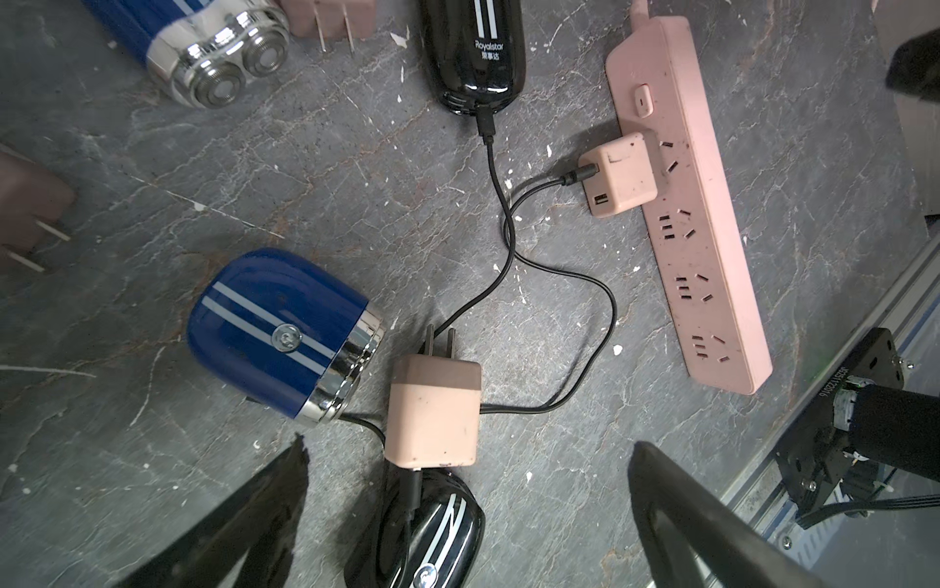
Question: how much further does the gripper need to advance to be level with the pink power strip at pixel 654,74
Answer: Around 16.9 centimeters forward.

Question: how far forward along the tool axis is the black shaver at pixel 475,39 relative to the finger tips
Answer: Around 13.1 centimeters forward.

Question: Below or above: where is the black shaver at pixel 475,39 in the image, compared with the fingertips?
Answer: The black shaver at pixel 475,39 appears above the fingertips in the image.

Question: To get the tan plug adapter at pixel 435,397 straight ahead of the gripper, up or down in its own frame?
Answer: It's down in the gripper's frame.

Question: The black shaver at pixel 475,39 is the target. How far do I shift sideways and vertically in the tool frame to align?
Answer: Shift 0.4 centimeters right and 11.4 centimeters up.

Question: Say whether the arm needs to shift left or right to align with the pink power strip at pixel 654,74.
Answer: I'd say right.

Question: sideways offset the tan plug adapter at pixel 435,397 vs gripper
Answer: Approximately 1.5 centimeters left.

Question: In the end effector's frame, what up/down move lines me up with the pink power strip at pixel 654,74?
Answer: Shift 10.3 centimeters up.

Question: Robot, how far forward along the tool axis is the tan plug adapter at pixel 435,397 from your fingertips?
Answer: Around 4.8 centimeters to go.

